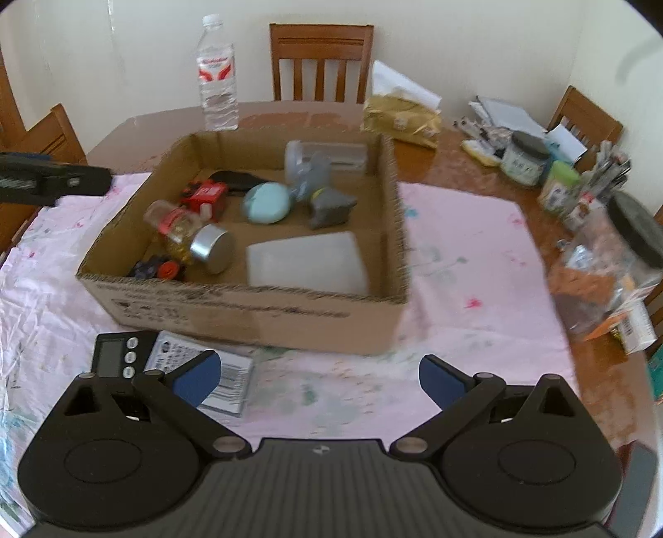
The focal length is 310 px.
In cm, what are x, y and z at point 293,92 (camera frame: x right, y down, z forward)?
(-10.9, -75.6, 104.8)

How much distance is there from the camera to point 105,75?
0.935 meters

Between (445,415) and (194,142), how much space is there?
1.299ft

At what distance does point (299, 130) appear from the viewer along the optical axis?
33.2 centimetres

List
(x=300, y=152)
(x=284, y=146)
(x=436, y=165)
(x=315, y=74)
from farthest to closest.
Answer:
(x=315, y=74) > (x=436, y=165) > (x=284, y=146) > (x=300, y=152)

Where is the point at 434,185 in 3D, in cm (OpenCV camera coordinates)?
(15.7, -13.6, 38.9)

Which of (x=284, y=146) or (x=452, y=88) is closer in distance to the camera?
(x=284, y=146)

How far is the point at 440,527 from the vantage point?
0.034 metres

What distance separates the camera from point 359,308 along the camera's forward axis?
0.181 meters

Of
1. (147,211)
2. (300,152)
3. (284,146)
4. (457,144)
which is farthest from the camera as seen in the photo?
(457,144)

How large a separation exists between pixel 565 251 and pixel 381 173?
0.785 ft

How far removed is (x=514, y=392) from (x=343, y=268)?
0.516ft

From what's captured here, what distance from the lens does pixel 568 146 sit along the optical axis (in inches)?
32.39

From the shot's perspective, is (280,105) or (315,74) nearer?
(280,105)

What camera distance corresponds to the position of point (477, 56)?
2.844ft

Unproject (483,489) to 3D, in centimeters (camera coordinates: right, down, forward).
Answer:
(2.8, 3.6, 3.9)

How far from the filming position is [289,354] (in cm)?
23.8

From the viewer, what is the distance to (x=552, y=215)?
0.369m

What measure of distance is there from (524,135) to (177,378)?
21.34 inches

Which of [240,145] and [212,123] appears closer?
[240,145]

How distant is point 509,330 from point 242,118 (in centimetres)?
55.3

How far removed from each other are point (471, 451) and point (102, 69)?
67.61 inches

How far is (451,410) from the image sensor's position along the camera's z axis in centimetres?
6.8
